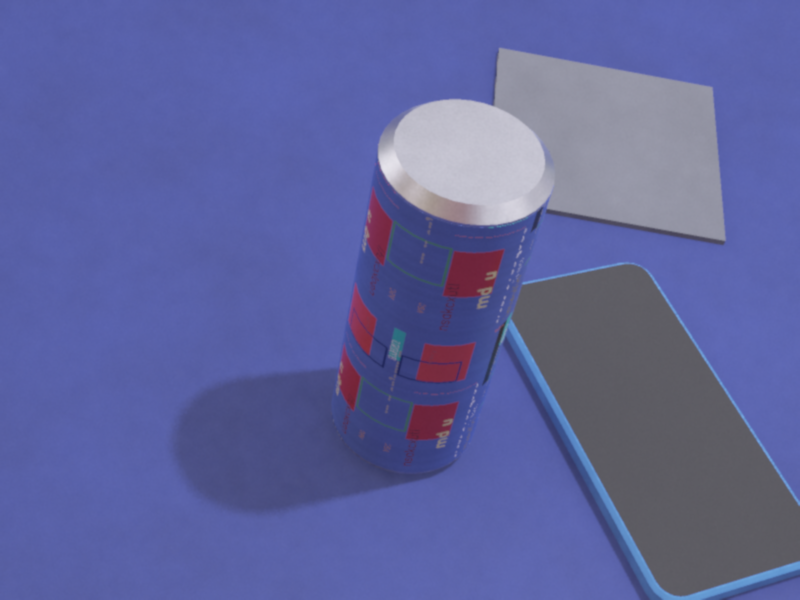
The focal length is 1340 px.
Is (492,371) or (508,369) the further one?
(508,369)

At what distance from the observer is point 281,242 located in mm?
540

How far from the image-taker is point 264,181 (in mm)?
561

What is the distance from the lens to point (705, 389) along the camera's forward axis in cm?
51.1

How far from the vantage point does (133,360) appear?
490 mm

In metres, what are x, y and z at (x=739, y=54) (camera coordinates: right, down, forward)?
(0.170, -0.123, 0.671)

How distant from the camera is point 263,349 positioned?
1.648 feet

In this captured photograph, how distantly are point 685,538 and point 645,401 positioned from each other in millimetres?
59

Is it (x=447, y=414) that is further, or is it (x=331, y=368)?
(x=331, y=368)

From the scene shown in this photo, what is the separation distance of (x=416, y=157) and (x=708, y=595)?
0.18 meters

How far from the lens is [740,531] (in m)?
0.47

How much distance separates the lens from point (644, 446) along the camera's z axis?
48.8cm

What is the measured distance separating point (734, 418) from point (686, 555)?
67 millimetres

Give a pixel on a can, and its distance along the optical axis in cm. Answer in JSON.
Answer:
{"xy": [437, 280], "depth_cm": 39.5}

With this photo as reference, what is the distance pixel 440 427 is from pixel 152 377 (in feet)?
0.36

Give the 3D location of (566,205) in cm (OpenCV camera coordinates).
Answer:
(7.2, -4.1, 57.5)

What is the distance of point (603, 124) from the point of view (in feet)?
2.02
